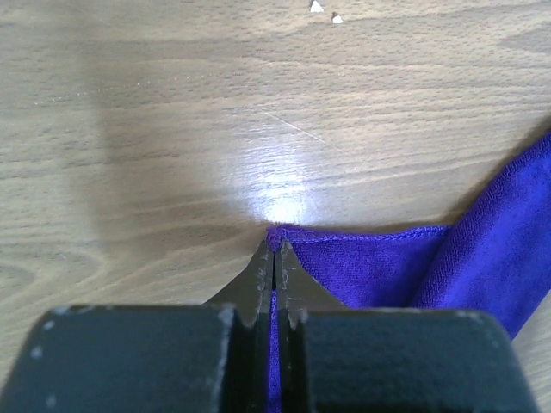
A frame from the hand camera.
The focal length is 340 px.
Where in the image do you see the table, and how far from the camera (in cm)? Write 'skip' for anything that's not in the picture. (172,129), 13.2 centimetres
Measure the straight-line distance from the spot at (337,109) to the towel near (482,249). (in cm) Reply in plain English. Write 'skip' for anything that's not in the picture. I'd say 11.4 centimetres.
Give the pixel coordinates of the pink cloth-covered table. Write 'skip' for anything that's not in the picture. skip
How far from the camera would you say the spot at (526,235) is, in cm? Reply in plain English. Close to 19.5 centimetres.
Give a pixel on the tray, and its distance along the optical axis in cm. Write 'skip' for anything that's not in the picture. skip
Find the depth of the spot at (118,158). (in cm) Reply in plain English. Approximately 12.8 centimetres.
